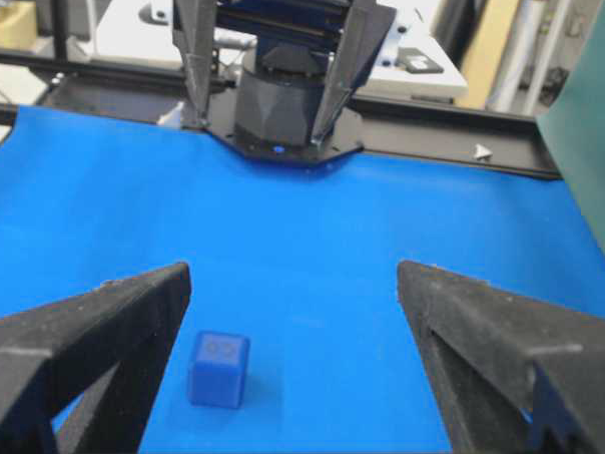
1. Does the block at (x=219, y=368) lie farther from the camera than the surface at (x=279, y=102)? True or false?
False
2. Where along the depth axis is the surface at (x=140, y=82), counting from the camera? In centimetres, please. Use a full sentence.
Relative to the camera, the surface at (x=140, y=82) sits at a depth of 91.8 cm.
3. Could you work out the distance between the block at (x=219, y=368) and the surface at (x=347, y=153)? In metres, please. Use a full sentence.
The block at (x=219, y=368) and the surface at (x=347, y=153) are 0.401 m apart.
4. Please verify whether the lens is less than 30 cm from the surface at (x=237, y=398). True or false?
False
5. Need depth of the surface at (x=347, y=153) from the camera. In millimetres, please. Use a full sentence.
The surface at (x=347, y=153) is at a depth of 783 mm.
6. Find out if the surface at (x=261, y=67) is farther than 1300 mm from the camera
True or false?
False
